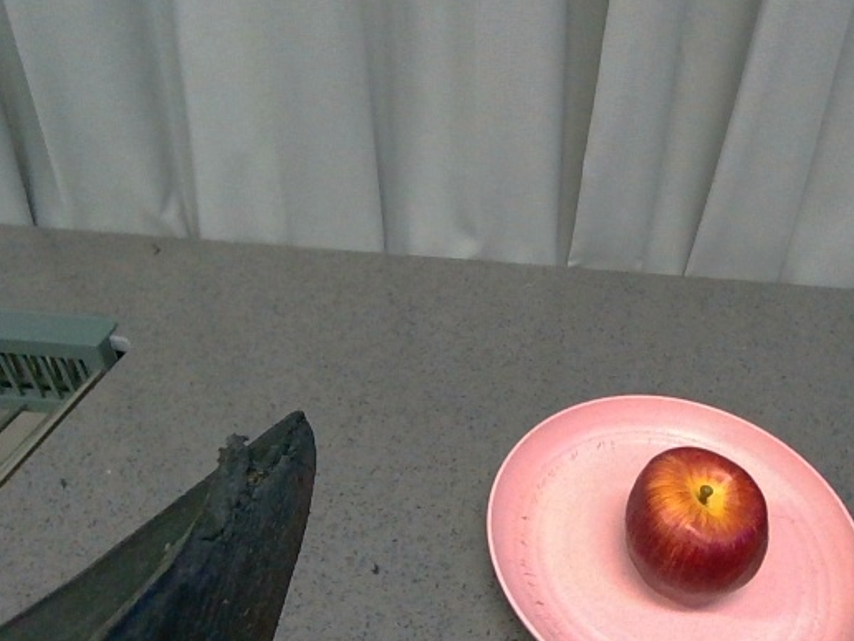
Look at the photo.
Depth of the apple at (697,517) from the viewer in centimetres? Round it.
35 cm
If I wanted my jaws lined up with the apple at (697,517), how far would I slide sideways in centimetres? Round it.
right: 8 cm
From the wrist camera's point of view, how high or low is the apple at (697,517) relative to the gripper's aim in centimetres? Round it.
down: 20 cm
